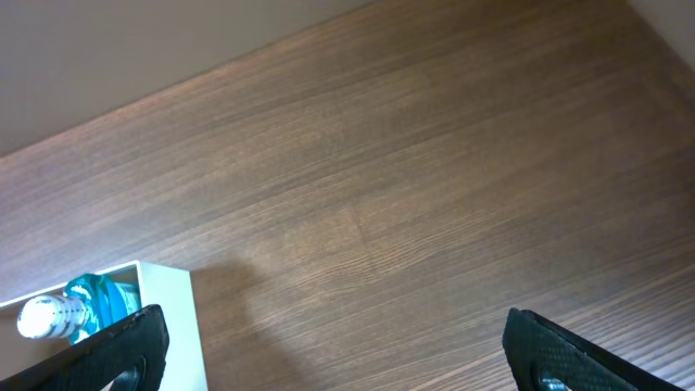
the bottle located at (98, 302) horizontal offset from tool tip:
Left: 22.0 cm.
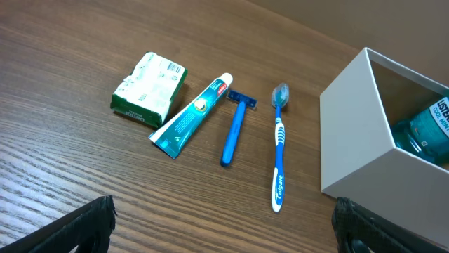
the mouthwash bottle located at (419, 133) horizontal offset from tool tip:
Right: 27.9 cm.
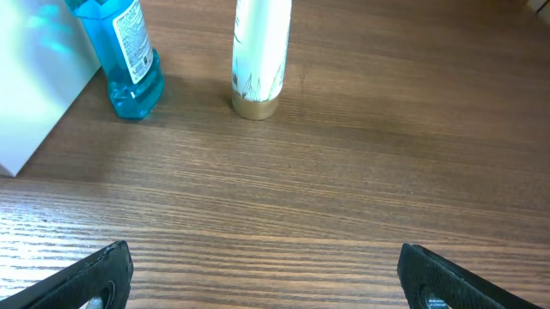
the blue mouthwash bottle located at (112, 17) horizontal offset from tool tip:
Left: 11.2 cm.
